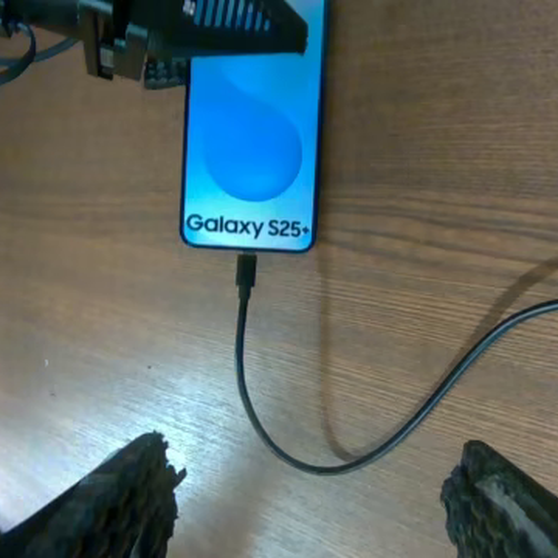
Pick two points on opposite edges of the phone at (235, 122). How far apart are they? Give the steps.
Physical span ≈ 7.7 cm
Edge pixels: (187, 120), (320, 127)
Apparent span = sqrt((320 - 187)^2 + (127 - 120)^2) = 133 px
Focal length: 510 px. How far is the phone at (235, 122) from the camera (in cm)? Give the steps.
Distance from the camera = focal length * physical span / apparent span = 510 * 7.7 / 133 = 29.5 cm
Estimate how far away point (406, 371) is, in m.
0.265
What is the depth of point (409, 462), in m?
0.263
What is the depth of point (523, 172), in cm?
23.4
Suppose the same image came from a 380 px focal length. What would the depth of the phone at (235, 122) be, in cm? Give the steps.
Distance from the camera = focal length * physical span / apparent span = 380 * 7.7 / 133 = 22.0 cm
